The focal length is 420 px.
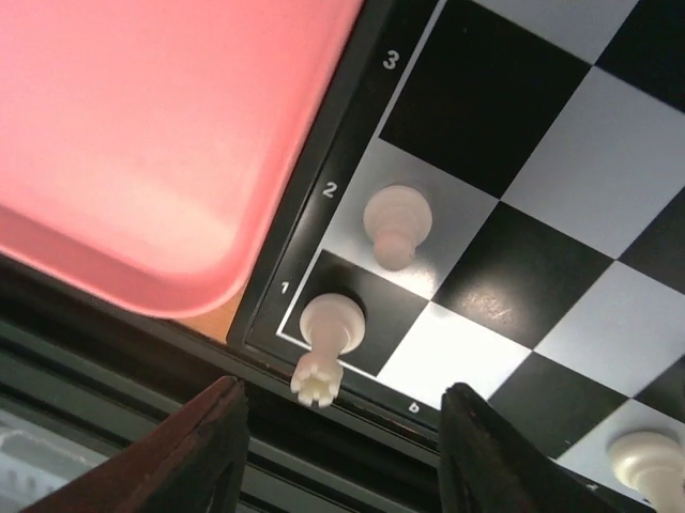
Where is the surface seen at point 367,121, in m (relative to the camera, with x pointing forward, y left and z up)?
(0.094, -0.005, 0.030)

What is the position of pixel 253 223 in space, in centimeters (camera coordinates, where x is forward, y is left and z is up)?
(11.9, 2.6, 0.9)

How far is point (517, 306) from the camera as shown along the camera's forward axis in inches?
4.23

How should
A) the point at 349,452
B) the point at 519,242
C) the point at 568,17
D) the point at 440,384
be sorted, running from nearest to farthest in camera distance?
the point at 568,17 < the point at 519,242 < the point at 440,384 < the point at 349,452

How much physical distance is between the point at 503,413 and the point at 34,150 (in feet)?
0.525

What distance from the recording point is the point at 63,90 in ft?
0.373

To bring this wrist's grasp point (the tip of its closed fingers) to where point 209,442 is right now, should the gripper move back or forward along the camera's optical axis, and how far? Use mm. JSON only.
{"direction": "back", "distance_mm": 21}

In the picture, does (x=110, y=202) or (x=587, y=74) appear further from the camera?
(x=110, y=202)

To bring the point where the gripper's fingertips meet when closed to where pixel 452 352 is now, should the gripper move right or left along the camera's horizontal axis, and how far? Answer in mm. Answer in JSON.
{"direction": "right", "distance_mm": 29}

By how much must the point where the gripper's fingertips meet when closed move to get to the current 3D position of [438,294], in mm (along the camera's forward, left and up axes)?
(14, -24, 24)

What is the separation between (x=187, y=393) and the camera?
0.575 feet

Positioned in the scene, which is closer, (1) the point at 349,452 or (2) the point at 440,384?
(2) the point at 440,384

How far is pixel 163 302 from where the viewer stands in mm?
131

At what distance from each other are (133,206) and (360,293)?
0.074 meters

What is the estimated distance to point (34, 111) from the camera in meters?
0.118

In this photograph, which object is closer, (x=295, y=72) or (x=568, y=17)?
(x=568, y=17)

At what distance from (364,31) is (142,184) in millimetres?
78

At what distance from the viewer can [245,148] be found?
0.113 m

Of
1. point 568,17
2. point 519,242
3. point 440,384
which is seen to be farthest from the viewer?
point 440,384

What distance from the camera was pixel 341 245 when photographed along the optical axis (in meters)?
0.108

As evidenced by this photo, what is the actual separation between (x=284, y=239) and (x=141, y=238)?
0.052 m

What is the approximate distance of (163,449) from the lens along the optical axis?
62 millimetres

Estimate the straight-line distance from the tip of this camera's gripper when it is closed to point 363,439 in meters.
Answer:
0.106

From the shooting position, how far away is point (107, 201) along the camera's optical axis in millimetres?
127

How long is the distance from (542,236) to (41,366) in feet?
0.654

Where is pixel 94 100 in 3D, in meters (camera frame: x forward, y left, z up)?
(0.114, 0.068, 0.042)

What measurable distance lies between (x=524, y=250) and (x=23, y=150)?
0.145 metres
